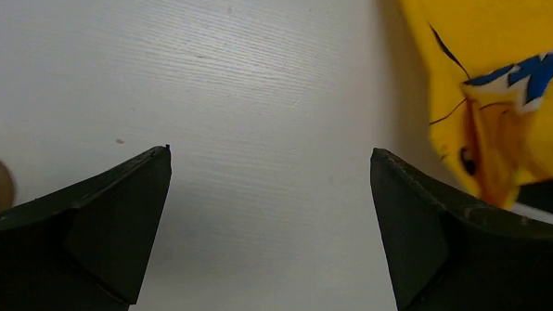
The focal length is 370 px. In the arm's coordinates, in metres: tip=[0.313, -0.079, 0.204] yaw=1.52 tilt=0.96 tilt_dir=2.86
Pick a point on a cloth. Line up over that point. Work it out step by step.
Cloth: at (497, 25)
Spot straight below the gripper: (213, 141)
Gap right in the picture ~ 0.322 m
Gap up in the picture ~ 0.132 m
Picture right, in the arm's axes = (cos(yaw), sin(yaw)) = (cos(1.52), sin(1.52)) = (0.051, 0.999)
Picture up, in the arm's axes = (-sin(yaw), cos(yaw)) = (-0.999, 0.051)
Move = gap right * picture right + gap up * picture up = 0.322 * (0.051, 0.999) + 0.132 * (-0.999, 0.051) = (-0.115, 0.328) m
Goal = tip + move = (0.313, -0.079) + (-0.115, 0.328) = (0.198, 0.249) m
Distance to move = sqrt((-0.115)**2 + 0.328**2) = 0.348 m
Already lined up (within 0.02 m)? 0.348 >= 0.02, so no
